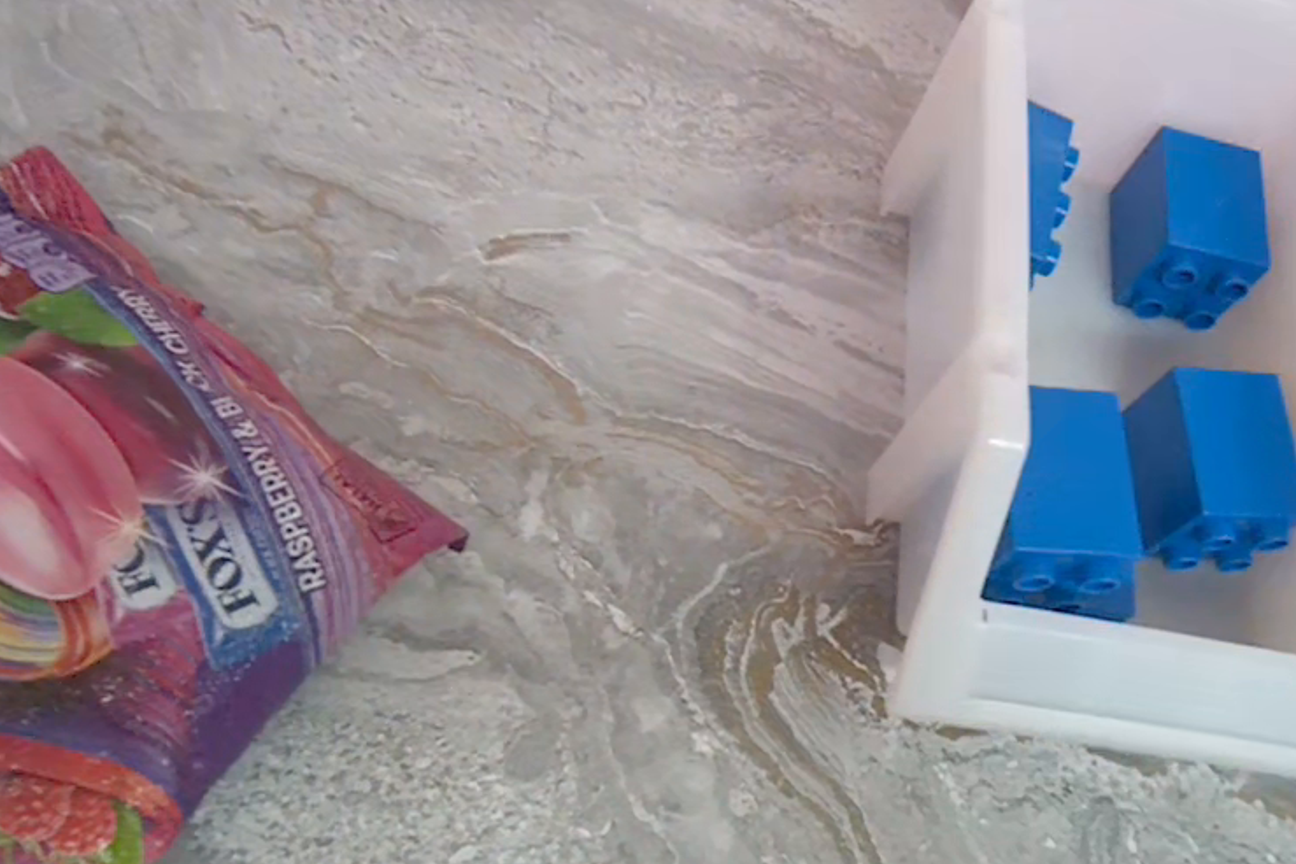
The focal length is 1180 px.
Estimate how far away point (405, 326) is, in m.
0.293
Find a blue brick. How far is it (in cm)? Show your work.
Pixel: (1188, 200)
Edge pixels: (1109, 229), (1265, 229)
Span in pixels = 1265 - 1109 = 156 px
Physical span ≈ 4.2 cm
Depth = focal length · physical span / span in pixels = 1180 · 4.2 / 156 = 31.8 cm
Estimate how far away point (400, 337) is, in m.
0.292
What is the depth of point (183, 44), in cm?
30.8
